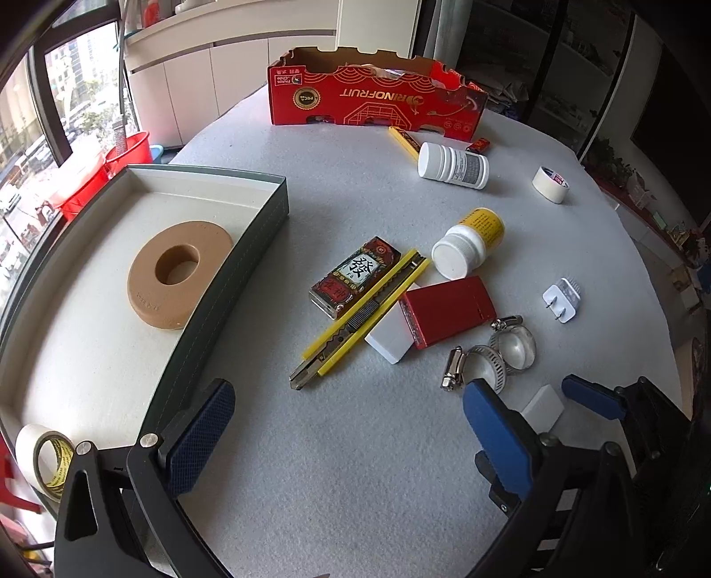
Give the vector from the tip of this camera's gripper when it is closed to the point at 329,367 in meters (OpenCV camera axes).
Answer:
(-0.010, 0.001, 0.017)

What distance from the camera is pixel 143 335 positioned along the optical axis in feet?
0.472

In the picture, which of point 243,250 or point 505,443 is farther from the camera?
point 243,250

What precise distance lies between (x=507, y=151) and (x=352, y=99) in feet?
0.854

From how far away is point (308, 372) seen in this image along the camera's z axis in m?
0.147

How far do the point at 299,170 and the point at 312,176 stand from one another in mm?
18

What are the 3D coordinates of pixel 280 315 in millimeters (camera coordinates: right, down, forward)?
(-43, 7, 167)

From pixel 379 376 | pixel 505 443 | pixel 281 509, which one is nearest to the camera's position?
pixel 505 443

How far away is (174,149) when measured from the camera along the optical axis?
1195 millimetres

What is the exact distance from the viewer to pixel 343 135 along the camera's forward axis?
0.294 m

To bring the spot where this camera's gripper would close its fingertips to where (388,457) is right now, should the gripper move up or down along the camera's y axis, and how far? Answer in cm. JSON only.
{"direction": "down", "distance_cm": 4.8}

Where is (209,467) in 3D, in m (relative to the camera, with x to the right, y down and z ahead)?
(-0.076, 0.090, 0.116)

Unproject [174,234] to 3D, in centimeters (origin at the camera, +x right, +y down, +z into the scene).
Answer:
(-12.6, -5.0, 16.5)

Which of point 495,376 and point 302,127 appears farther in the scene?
point 302,127

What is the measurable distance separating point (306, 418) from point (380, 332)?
63 mm

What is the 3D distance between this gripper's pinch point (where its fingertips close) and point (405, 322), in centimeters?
4.9

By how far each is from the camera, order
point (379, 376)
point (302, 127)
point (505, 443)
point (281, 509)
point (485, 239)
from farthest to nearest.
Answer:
point (302, 127), point (485, 239), point (379, 376), point (281, 509), point (505, 443)

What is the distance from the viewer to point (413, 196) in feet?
0.782

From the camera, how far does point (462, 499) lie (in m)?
0.117

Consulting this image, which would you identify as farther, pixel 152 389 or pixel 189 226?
pixel 189 226

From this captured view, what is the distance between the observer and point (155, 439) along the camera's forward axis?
0.203 feet

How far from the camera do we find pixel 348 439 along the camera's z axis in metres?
0.133

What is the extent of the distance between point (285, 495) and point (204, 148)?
368mm

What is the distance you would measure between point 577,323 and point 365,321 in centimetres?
19.9

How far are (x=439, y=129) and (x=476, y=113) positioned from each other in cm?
6.2

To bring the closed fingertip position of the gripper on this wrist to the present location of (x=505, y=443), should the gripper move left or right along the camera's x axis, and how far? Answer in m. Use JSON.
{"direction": "right", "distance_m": 0.051}

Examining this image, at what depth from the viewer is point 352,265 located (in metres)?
0.178
